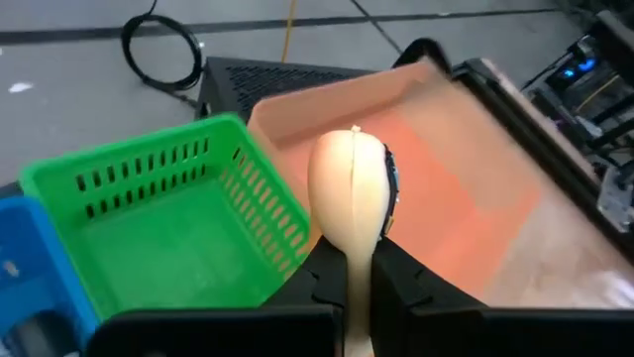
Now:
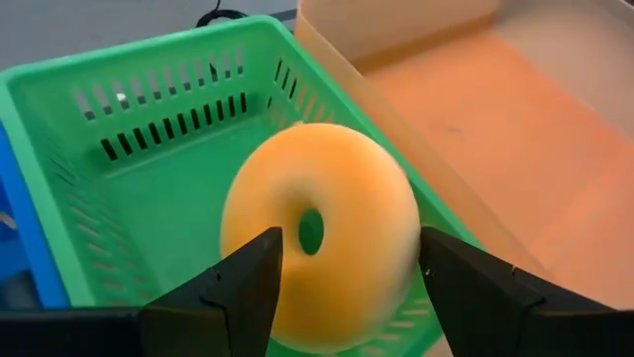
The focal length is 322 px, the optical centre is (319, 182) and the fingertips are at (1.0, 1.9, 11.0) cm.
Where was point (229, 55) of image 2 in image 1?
[199, 141]
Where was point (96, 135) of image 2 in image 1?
[84, 202]
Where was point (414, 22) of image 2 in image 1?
[337, 108]
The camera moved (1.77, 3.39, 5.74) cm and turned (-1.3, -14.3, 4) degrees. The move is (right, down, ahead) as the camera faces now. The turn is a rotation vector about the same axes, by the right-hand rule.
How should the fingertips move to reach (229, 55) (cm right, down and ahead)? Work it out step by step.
Match in image 1: (199, 141)
Lens distortion: small
With the camera's turn undone = (199, 141) rotated by (1.3, 14.3, -4) degrees = (281, 141)
Disparity in y = 141 - 55 = 86 px
Pixels from centre = 141 - 182 = -41 px
Depth = (focal length * move down - pixels from centre * move ahead) / disparity = (322 * 3.39 - (-41) * 5.74) / 86 = (1091.58 - (-235.34)) / 86 = 1326.92 / 86 = 15.4 cm
Right of the camera = (x - centre x) * depth / focal length = (229 - 319) * 15.4 / 322 = -4.3 cm
Down from the camera = (y - centre y) * depth / focal length = (55 - 182) * 15.4 / 322 = -6.1 cm
From the fingertips = (right, down, depth) - fingertips = (-4.3, -6.1, 15.4) - (1.0, 1.9, 11.0) = (-5.3, -8.0, 4.4) cm
Between the fingers? no
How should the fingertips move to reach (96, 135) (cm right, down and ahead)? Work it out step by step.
Match in image 1: (84, 202)
Lens distortion: small
With the camera's turn undone = (84, 202) rotated by (1.3, 14.3, -4) degrees = (192, 204)
Disparity in x = 192 - 96 = 96 px
Pixels from centre = 192 - 319 = -127 px
Depth = (focal length * move right - pixels from centre * move ahead) / disparity = (322 * 1.77 - (-127) * 5.74) / 96 = (569.94 - (-728.98)) / 96 = 1298.92 / 96 = 13.5 cm
Right of the camera ~ -9.5 cm
Down from the camera ~ -2.0 cm
From the fingertips = (right, down, depth) - fingertips = (-9.5, -2.0, 13.5) - (1.0, 1.9, 11.0) = (-10.5, -3.9, 2.5) cm
Between the fingers? no
